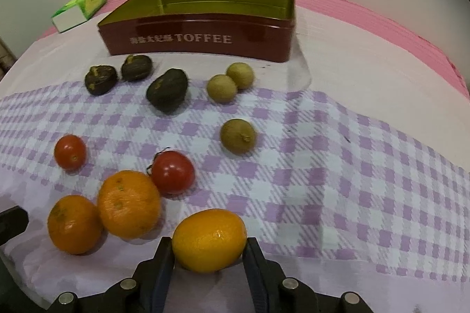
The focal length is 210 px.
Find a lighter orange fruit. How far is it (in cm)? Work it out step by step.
Pixel: (210, 240)
Edges: (173, 252), (245, 228)
Size in pixels = √((245 - 173)² + (252 - 228)²) = 76 px
Physical size ≈ 3.8 cm
Distance = focal length × physical size / size in pixels = 210 × 3.8 / 76 = 10.5 cm
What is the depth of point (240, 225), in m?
0.11
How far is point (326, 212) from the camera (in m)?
0.12
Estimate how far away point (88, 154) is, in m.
0.17
